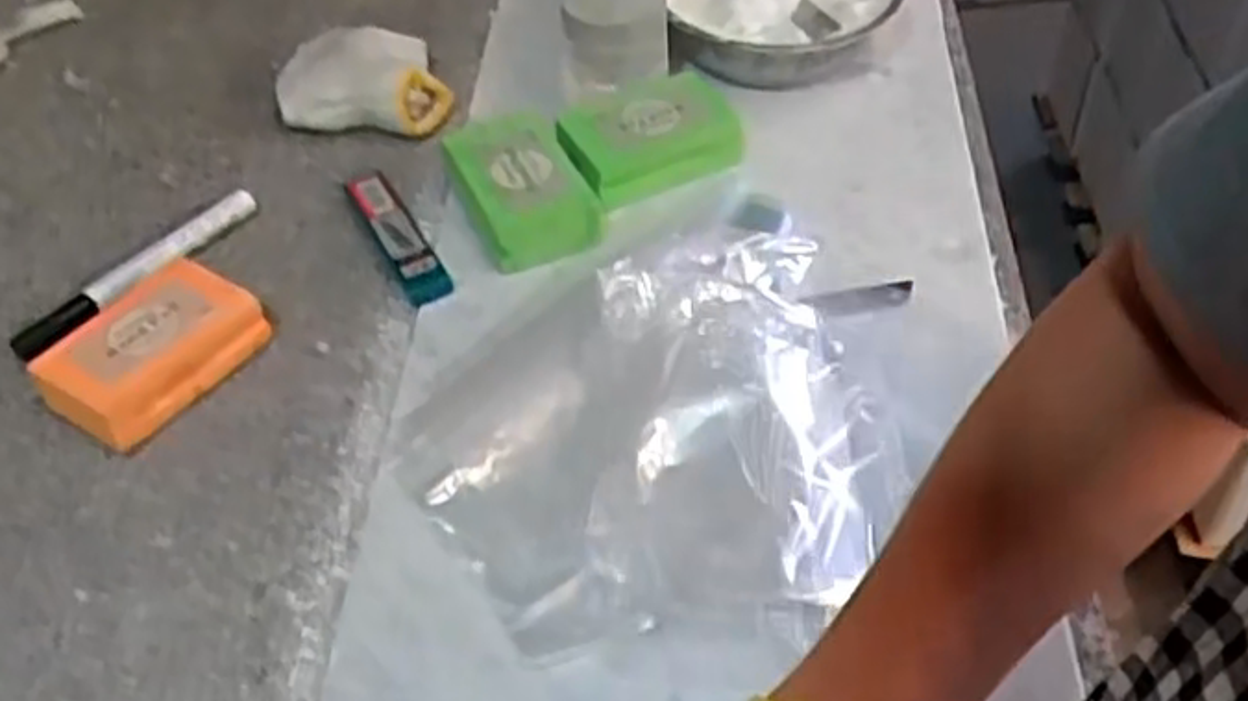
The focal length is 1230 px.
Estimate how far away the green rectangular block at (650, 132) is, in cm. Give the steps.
Endpoints: (574, 164), (735, 109)
Actual span ≈ 9.7 cm
Span in pixels = √((735 − 574)² + (164 − 109)²) = 170 px
Depth = focal length × actual span / span in pixels = 1230 × 9.7 / 170 = 70.2 cm
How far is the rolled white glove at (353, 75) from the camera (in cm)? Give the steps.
Endpoints: (275, 84), (453, 94)
Actual span ≈ 11.0 cm
Span in pixels = √((453 − 275)² + (94 − 84)²) = 178 px
Depth = focal length × actual span / span in pixels = 1230 × 11.0 / 178 = 76.0 cm
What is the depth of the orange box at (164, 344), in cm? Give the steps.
Endpoints: (62, 418), (243, 287)
Actual span ≈ 10.9 cm
Span in pixels = √((243 − 62)² + (418 − 287)²) = 223 px
Depth = focal length × actual span / span in pixels = 1230 × 10.9 / 223 = 60.1 cm
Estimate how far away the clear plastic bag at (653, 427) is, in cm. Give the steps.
Endpoints: (397, 433), (901, 437)
Actual span ≈ 23.3 cm
Span in pixels = √((901 − 397)² + (437 − 433)²) = 504 px
Depth = focal length × actual span / span in pixels = 1230 × 23.3 / 504 = 56.9 cm
